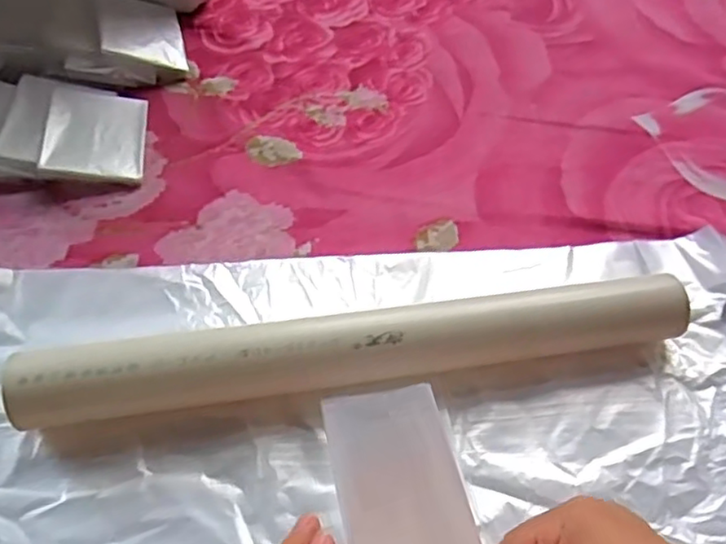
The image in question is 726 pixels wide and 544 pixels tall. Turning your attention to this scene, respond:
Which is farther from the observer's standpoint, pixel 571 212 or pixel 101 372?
pixel 571 212

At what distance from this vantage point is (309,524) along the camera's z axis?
0.27 metres

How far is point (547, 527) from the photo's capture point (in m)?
0.26

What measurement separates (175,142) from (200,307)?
0.15 metres

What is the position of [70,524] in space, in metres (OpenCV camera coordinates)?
(-0.139, 0.121, 0.308)

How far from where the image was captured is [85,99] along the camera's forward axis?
0.46m

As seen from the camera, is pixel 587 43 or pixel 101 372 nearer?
pixel 101 372

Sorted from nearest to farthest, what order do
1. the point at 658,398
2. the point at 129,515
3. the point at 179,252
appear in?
1. the point at 129,515
2. the point at 658,398
3. the point at 179,252

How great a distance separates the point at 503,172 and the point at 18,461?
35.0 centimetres

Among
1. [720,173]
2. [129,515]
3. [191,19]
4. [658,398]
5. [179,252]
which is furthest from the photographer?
[191,19]

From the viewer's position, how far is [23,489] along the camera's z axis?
12.43 inches

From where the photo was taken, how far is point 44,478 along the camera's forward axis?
0.32m

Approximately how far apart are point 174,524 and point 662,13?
1.954 ft

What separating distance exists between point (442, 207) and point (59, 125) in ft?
0.88

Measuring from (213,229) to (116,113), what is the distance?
123 mm

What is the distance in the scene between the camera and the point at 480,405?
0.34m

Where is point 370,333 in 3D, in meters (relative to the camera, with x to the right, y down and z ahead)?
(0.004, 0.032, 0.325)

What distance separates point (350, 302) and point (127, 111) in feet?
0.75

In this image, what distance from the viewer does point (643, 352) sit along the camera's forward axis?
364 millimetres

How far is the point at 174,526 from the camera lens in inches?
12.10

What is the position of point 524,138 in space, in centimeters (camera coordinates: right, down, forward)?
(12.6, -10.4, 47.9)

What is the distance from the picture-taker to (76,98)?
1.508ft

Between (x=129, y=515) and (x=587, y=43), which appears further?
(x=587, y=43)
